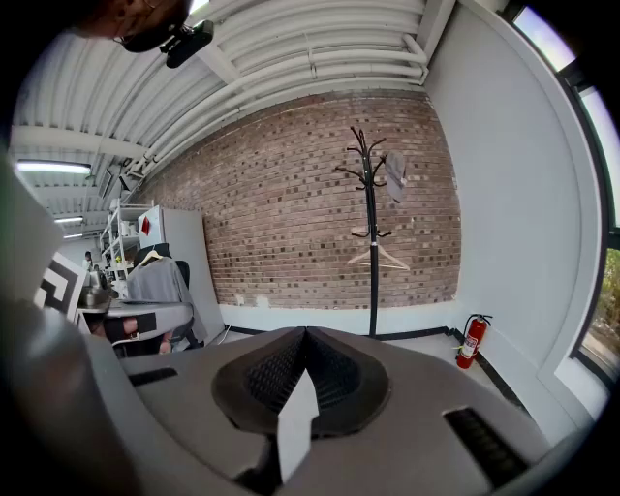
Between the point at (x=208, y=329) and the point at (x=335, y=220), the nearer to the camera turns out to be the point at (x=335, y=220).
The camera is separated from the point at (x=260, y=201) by 1.36 m.
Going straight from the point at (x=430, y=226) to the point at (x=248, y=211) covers 1.73 m.
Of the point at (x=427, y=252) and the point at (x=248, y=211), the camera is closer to the point at (x=427, y=252).
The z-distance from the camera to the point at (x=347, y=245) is 1.25 m.
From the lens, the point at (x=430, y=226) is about 1.06 m away.
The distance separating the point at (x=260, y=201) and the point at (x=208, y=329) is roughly 1.57 m.
